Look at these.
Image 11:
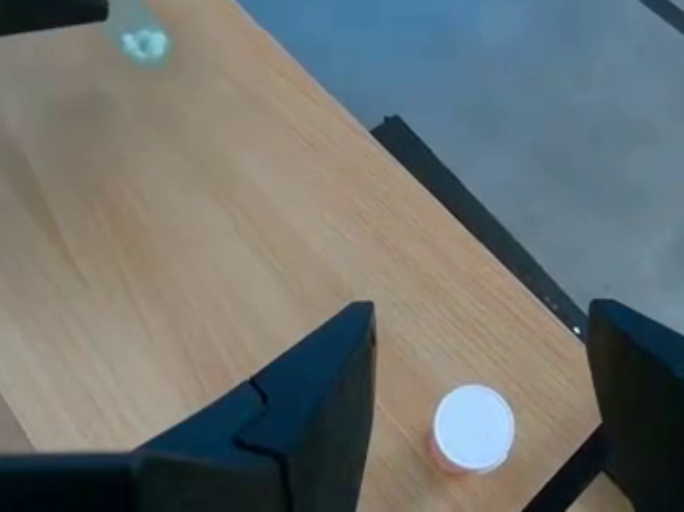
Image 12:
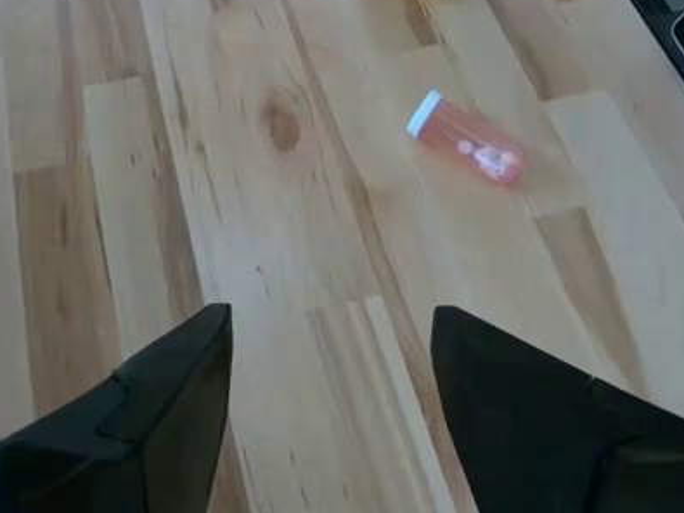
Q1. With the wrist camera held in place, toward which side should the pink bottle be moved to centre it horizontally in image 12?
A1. left

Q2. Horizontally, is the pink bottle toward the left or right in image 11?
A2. right

